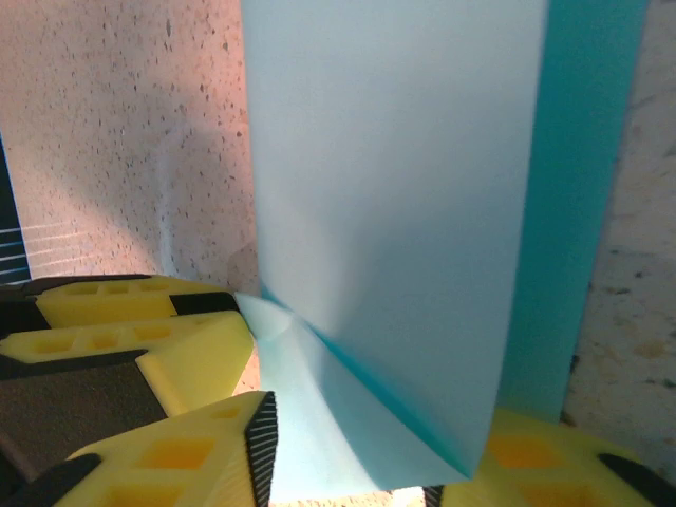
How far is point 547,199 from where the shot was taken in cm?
7.1

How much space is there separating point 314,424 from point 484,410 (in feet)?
0.198

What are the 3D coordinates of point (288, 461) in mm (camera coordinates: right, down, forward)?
(-17, 70, 141)

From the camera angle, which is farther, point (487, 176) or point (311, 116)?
point (311, 116)

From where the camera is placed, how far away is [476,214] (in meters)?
0.073

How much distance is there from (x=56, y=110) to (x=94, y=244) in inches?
3.61

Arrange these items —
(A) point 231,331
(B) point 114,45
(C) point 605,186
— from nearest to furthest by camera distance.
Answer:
(C) point 605,186, (A) point 231,331, (B) point 114,45

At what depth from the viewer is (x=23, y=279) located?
0.509 m

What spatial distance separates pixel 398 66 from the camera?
0.265 ft

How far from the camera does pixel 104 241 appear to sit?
25.6 centimetres

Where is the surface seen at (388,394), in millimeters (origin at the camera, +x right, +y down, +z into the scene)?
(11, 31, 94)

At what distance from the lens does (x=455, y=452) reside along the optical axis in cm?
6.7

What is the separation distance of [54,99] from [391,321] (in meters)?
0.291

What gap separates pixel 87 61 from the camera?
213mm

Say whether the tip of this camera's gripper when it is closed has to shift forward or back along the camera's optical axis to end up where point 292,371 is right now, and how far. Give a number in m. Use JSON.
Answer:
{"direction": "forward", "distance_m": 0.032}

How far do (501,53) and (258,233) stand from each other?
0.292 feet

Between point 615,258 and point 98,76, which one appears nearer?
point 615,258

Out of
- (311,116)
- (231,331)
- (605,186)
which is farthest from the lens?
(231,331)

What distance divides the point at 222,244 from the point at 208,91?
54 mm

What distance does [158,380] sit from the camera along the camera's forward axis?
0.339 ft

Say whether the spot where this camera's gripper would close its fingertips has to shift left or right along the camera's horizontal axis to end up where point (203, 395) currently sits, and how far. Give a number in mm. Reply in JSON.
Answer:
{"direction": "left", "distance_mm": 40}

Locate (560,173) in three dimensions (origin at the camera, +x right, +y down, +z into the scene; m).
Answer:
(0.037, -0.014, 0.069)

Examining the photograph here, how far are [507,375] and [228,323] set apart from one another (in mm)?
82

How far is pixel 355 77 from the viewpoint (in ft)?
0.293

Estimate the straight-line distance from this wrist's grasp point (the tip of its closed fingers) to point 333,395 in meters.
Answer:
0.018

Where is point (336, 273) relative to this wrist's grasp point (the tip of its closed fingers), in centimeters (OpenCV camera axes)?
(-0.2, -3.1, 1.0)

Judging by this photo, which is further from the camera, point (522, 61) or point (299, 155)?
point (299, 155)
